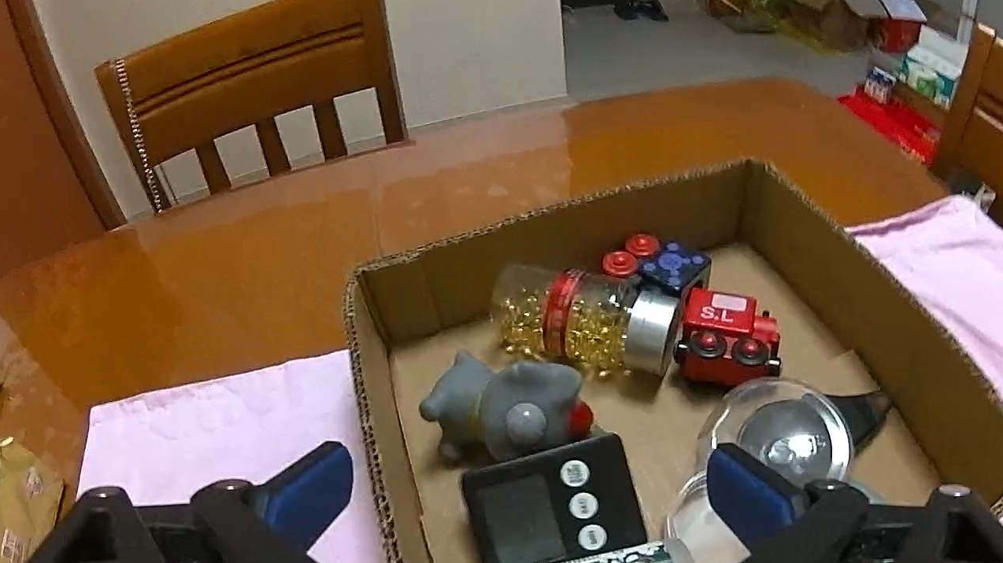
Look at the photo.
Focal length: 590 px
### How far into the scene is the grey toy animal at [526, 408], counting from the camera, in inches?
9 inches

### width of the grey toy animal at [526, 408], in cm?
4 centimeters

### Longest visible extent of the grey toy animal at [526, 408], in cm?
7 centimeters

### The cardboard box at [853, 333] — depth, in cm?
28 centimeters

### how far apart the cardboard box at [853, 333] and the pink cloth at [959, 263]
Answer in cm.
16 centimeters

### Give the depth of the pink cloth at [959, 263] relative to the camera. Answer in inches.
14 inches

